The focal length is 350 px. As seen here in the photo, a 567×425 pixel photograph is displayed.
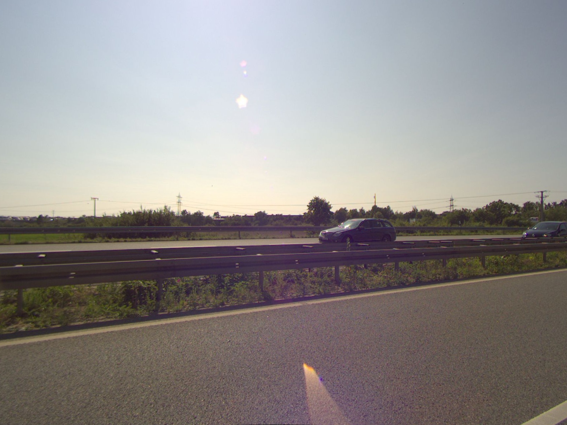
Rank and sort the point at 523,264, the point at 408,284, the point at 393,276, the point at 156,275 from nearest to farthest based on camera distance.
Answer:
the point at 156,275
the point at 408,284
the point at 393,276
the point at 523,264

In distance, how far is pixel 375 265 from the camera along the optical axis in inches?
389

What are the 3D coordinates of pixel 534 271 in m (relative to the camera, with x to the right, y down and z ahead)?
(7.14, 1.60, 10.03)

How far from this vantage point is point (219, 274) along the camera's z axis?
7171 mm

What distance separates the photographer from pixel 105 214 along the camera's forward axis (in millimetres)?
23112

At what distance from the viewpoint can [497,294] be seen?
6823 millimetres

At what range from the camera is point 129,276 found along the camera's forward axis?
17.9ft

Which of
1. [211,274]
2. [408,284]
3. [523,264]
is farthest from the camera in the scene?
[523,264]

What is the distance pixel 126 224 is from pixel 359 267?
14.5 meters

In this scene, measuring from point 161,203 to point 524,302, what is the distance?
837 inches

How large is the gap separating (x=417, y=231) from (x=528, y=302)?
26.4 meters

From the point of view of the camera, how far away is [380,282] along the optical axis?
7841mm

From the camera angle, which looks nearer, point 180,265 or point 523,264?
point 180,265

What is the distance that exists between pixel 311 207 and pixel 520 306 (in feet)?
82.1

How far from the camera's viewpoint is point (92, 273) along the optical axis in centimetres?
525

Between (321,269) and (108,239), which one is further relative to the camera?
(108,239)

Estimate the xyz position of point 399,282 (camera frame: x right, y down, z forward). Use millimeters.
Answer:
(2615, 1504, 7883)

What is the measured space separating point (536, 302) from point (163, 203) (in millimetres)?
21319

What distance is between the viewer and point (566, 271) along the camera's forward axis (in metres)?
10.0

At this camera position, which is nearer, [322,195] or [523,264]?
[523,264]

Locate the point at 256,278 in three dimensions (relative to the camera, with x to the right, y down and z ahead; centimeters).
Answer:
(-55, 129, 706)

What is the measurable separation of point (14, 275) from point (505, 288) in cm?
879

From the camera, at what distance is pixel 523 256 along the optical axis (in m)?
12.8
